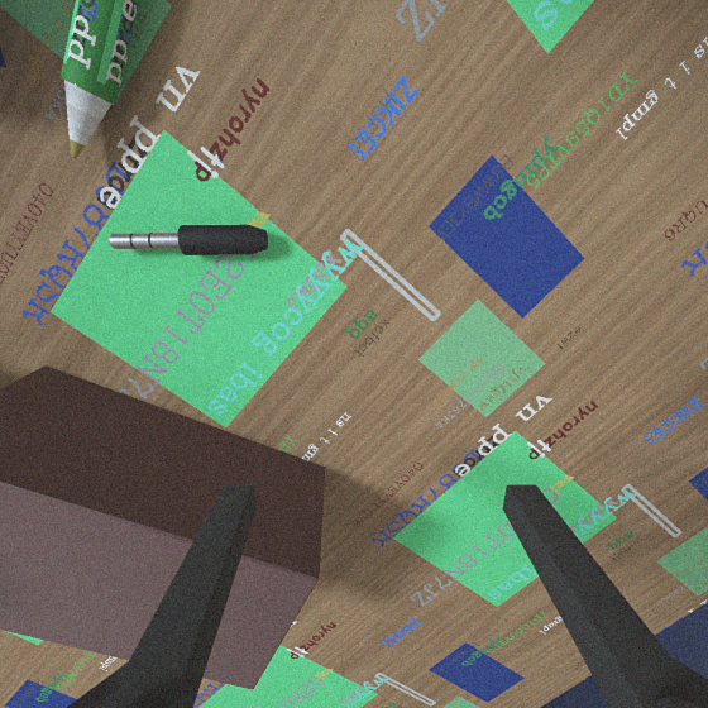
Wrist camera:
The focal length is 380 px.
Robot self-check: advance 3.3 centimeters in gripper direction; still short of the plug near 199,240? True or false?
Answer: true
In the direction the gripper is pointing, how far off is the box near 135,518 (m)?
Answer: 0.017 meters
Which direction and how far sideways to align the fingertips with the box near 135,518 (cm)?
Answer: left by 8.6 centimeters
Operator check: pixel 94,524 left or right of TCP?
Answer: left
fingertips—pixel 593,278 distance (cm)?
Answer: 14.7 centimeters
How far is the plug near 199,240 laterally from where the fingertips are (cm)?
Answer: left by 7.0 centimeters
